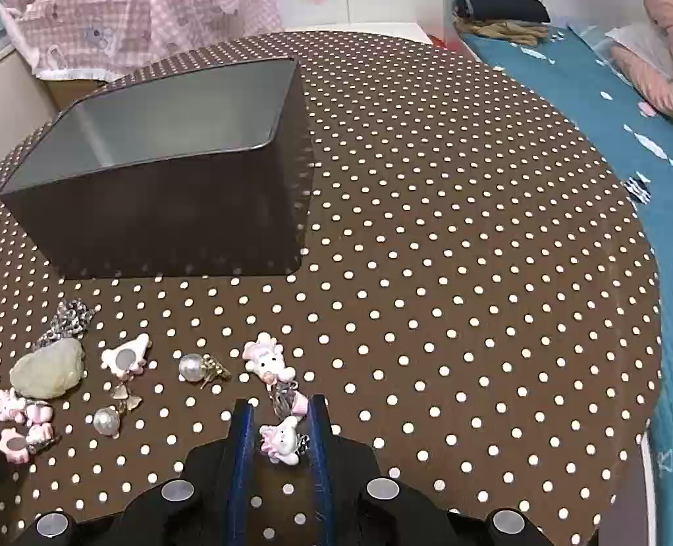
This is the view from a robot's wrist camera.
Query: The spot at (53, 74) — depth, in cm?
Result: 79.3 cm.
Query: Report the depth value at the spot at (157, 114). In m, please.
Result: 0.201 m.
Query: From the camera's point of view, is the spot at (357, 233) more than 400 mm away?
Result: No.
